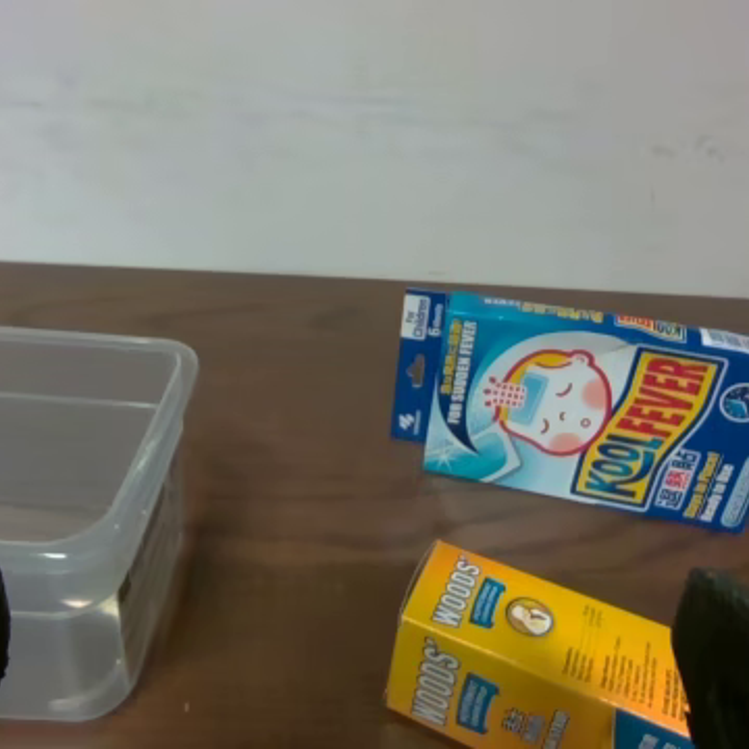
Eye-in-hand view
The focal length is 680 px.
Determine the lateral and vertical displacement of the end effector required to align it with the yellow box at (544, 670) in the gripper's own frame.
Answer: It's 6 cm to the right and 10 cm down in the gripper's frame.
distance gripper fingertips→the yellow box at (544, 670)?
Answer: Around 15 cm to the yellow box at (544, 670).
